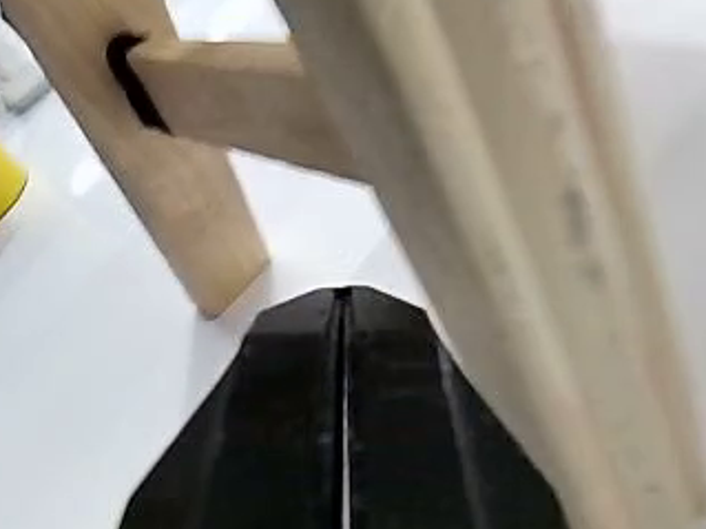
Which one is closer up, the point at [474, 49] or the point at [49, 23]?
The point at [474, 49].

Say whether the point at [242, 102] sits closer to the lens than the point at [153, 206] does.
Yes.

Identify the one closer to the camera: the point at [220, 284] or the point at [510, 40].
The point at [510, 40].

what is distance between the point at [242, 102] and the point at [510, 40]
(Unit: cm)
8.0 cm.

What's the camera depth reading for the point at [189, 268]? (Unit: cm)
25.8 cm.

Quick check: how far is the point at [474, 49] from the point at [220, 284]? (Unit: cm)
20.4 cm.

